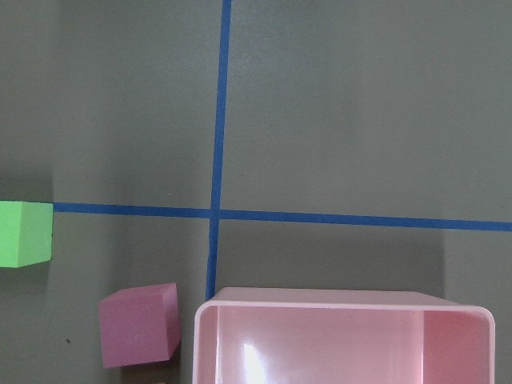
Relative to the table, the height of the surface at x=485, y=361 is 100 millimeters.
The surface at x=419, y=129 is 0 millimeters above the table.
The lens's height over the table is 411 millimeters.
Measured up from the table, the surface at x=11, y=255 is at 61 millimeters.
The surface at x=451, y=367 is 53 millimeters above the table.
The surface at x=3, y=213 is 61 millimeters above the table.
